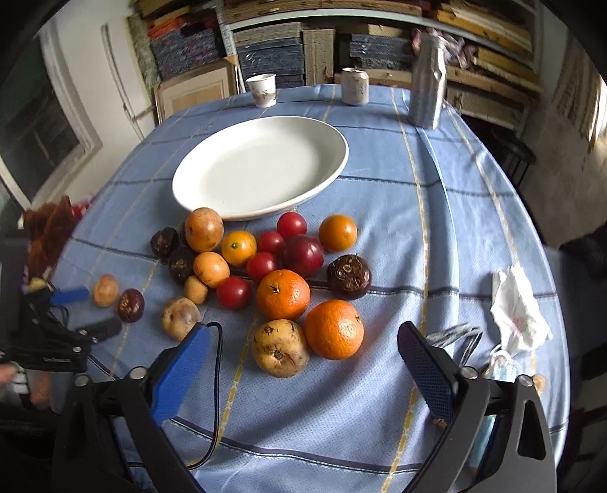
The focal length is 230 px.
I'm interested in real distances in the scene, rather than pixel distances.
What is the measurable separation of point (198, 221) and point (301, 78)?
1.37m

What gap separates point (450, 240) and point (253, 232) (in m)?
0.22

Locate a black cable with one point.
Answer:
(216,379)

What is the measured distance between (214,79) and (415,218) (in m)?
1.44

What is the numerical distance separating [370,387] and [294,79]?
1.50m

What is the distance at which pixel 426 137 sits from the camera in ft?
1.16

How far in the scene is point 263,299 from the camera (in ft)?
0.60

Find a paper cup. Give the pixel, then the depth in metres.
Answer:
(264,89), 0.453 metres

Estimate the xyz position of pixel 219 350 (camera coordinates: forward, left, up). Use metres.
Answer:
(0.191, 0.078, -0.083)

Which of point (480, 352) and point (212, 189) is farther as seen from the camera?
point (212, 189)

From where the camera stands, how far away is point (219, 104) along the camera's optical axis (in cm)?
56.7

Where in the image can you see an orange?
(334,328)

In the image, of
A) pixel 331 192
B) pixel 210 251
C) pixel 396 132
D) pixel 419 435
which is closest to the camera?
pixel 419 435

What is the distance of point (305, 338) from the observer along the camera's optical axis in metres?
0.17

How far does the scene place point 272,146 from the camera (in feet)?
1.16

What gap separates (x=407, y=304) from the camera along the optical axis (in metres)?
0.20

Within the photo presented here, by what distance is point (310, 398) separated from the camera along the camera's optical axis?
0.16 m

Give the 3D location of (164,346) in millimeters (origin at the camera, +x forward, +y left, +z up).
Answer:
(197, 145, -90)

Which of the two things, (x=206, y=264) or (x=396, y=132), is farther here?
(x=396, y=132)

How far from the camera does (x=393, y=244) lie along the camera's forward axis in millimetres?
237

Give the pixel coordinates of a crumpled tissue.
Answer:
(518, 303)

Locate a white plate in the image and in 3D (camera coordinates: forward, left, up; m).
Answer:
[258,167], at (0.325, 0.069, 0.136)

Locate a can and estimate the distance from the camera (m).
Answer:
(355, 85), 0.408 m
